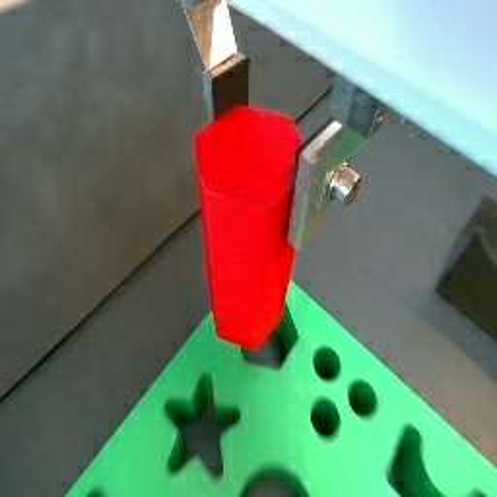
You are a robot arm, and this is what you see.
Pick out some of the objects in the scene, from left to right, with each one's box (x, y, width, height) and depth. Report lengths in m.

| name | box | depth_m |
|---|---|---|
| green shape sorting board | [68, 283, 429, 214] | 0.234 |
| black block | [437, 198, 60, 140] | 0.294 |

